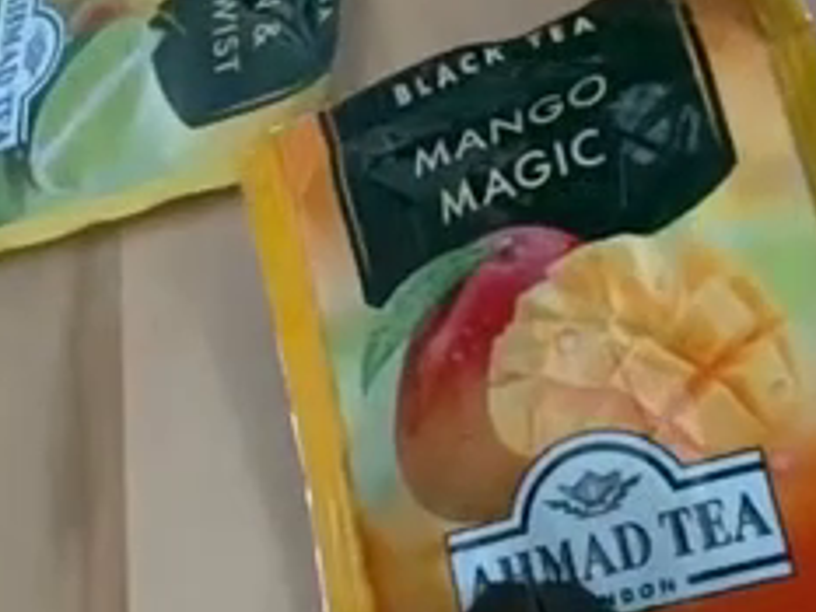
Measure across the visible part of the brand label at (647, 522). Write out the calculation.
True span ≈ 2.2 cm
Opposite edges: (499, 522), (782, 522)
Apparent span = 782 - 499 = 283 px
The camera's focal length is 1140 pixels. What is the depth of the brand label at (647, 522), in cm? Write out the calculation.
Depth = focal length * true span / apparent span = 1140 * 2.2 / 283 = 8.9 cm
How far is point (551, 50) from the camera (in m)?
0.103
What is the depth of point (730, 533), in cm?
8.7
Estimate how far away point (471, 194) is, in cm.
10.2
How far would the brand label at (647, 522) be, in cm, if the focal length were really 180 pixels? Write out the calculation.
Depth = focal length * true span / apparent span = 180 * 2.2 / 283 = 1.4 cm
